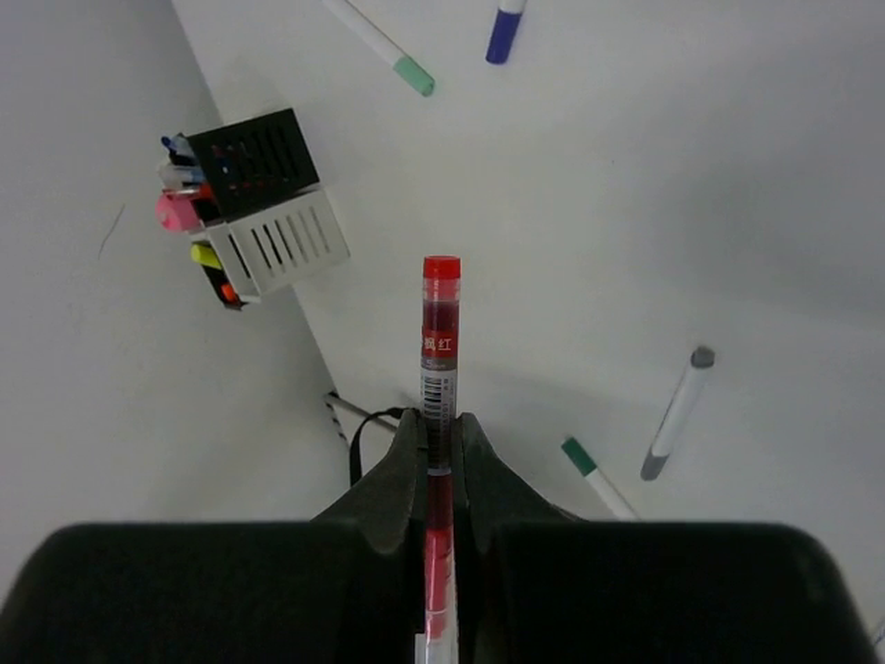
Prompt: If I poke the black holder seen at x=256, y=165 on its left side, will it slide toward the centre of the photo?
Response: yes

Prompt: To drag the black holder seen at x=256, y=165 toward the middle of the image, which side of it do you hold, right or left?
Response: right

